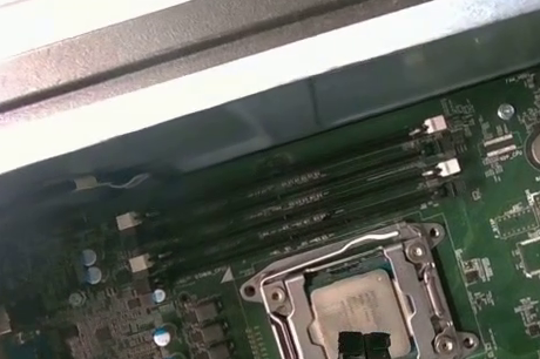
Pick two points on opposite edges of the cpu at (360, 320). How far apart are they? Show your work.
Actual span ≈ 4.3 cm
Edge pixels: (312, 335), (400, 309)
Span in pixels = sqrt((400 - 312)^2 + (335 - 309)^2) = 92 px
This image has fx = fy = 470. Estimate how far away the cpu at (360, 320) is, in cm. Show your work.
Distance from the camera = focal length * actual span / span in pixels = 470 * 4.3 / 92 = 22.0 cm
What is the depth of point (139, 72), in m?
0.080
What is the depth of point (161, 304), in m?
0.225
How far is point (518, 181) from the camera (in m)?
0.229
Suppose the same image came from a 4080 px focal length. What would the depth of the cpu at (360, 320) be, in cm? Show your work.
Distance from the camera = focal length * actual span / span in pixels = 4080 * 4.3 / 92 = 190.7 cm
